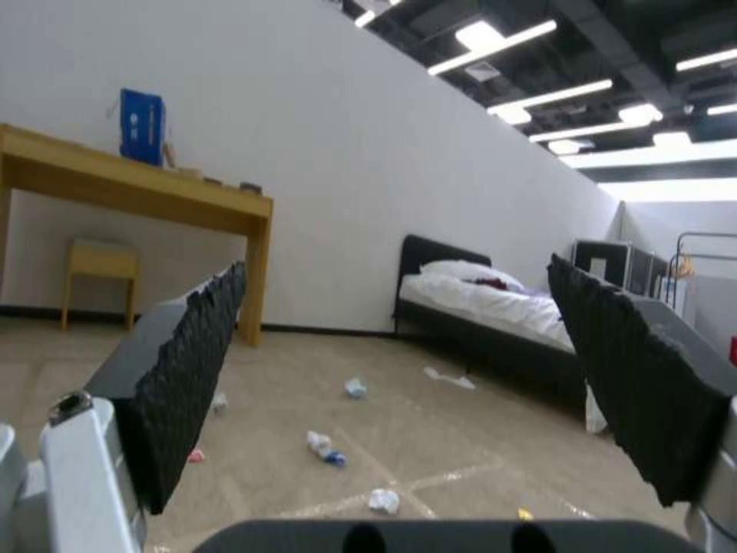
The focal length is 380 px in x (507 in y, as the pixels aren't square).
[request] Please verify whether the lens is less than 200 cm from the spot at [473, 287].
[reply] no
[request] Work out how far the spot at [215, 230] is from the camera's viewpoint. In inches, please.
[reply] Estimated at 106.4 in.
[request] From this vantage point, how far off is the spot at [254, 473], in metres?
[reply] It's about 1.205 m away.
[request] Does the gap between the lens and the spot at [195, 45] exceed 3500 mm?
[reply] no
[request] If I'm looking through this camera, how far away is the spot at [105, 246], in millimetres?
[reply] It's 2215 mm away.
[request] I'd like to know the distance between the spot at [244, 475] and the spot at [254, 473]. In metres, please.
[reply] Approximately 0.033 m.
